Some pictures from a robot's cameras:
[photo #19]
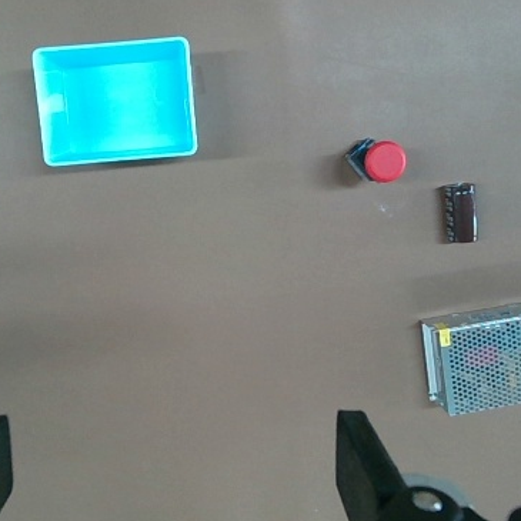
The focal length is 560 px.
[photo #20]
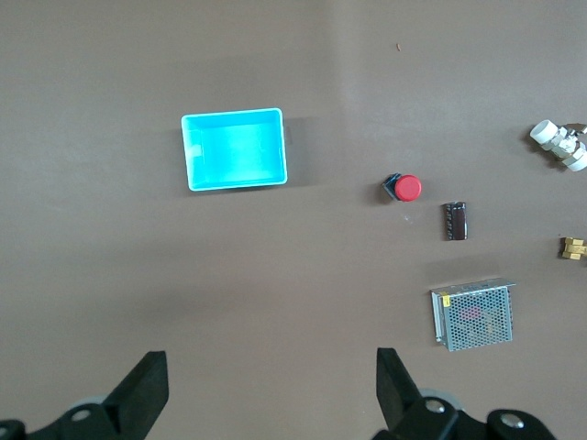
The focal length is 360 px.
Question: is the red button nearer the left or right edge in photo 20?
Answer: Right.

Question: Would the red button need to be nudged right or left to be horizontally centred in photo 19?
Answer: Left.

